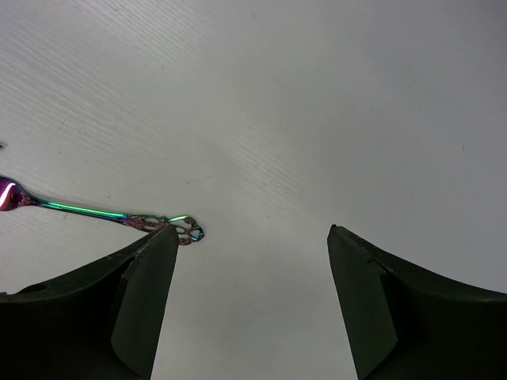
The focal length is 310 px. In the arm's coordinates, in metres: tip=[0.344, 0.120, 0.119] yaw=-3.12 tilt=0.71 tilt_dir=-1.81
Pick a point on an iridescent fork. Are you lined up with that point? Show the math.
Iridescent fork: pixel (14, 197)
Where the gripper would land if lowered straight down: (222, 190)
Error right in the image ~ -0.156 m
Error up in the image ~ 0.002 m
Image right, in the arm's axes = (cos(yaw), sin(yaw)) = (cos(-3.12), sin(-3.12)) = (-1.000, -0.022)
Image up, in the arm's axes = (-sin(yaw), cos(yaw)) = (0.022, -1.000)
Move = error right * image right + error up * image up = -0.156 * (-1.000, -0.022) + 0.002 * (0.022, -1.000) = (0.156, 0.001) m
Target = tip + move = (0.344, 0.120) + (0.156, 0.001) = (0.500, 0.121) m
Length of the move = sqrt(0.156**2 + 0.001**2) = 0.156 m
Lined up (within 0.02 m)? 0.156 >= 0.02, so no
